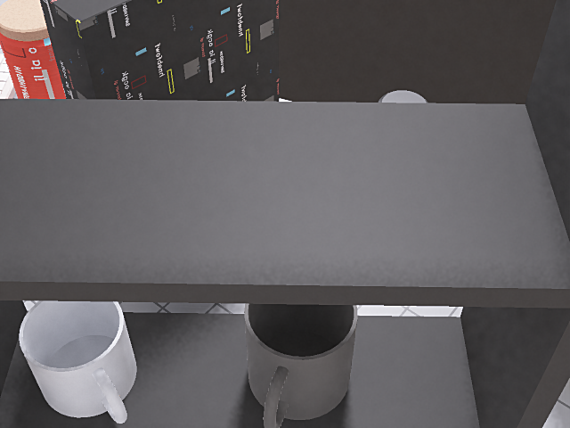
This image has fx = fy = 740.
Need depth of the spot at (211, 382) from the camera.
65.6 centimeters

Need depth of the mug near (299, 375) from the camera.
57.9 centimeters

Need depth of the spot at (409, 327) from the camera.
69.6 centimeters

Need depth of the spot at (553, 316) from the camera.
45.5 centimeters

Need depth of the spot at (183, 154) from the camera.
48.0 centimeters

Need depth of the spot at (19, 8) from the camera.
83.7 centimeters

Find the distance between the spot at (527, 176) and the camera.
46.8 centimeters

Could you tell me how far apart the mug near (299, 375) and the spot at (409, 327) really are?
15.9 centimeters

